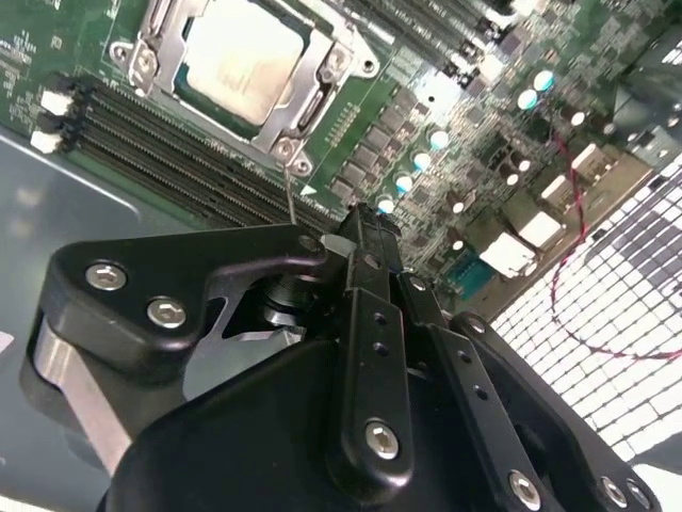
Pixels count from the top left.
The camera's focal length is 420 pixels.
Estimate the camera's range to the thin metal lever at (289, 192). Use mm. No need to be exact.
Answer:
213 mm.
Estimate the camera's range to the cpu cover at (309, 100). Use mm. No need to be exact.
Answer:
187 mm.
Estimate the camera's range to the spot at pixel (238, 130). Use mm. No need to be exact.
Answer:
198 mm.
Estimate the camera's range to the spot at pixel (569, 125). Use mm. No need to be exact.
Answer:
191 mm.
Estimate the camera's range to the spot at pixel (598, 393). Use mm. No need to be exact.
Answer:
146 mm.
Estimate the camera's range to the spot at pixel (358, 67). Use mm. No need to be exact.
Answer:
184 mm.
How much distance lies between the cpu cover at (309, 100) and the thin metal lever at (289, 192), point to point? Use mm. No need to be exact.
Answer:
47 mm.
Let me know the depth of the spot at pixel (363, 328). Use mm. No need to be exact.
Answer:
85 mm.
